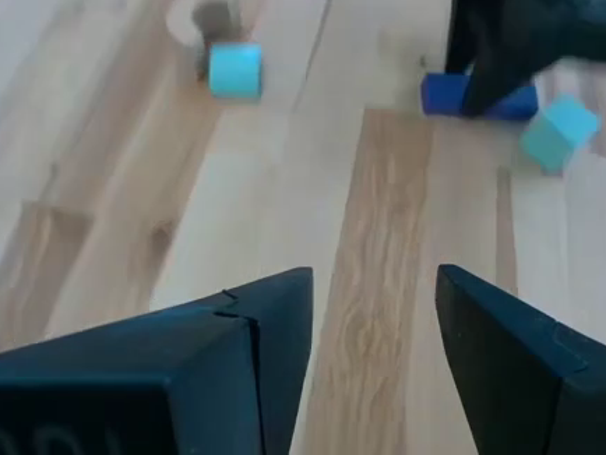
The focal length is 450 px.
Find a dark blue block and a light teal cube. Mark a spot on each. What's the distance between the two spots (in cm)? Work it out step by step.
Dark blue block: pixel (444, 85), depth ≈ 30.0 cm
Light teal cube: pixel (566, 124), depth ≈ 26.8 cm
Offset in the image plane ≈ 7.2 cm
Depth offset = 30.0 − 26.8 = 3.2 cm
Distance = √(offset in the image plane² + depth offset²) = √(7.2² + 3.2²) = 7.9 cm
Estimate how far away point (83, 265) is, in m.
0.233
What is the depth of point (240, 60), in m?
0.280
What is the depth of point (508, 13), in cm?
19.8
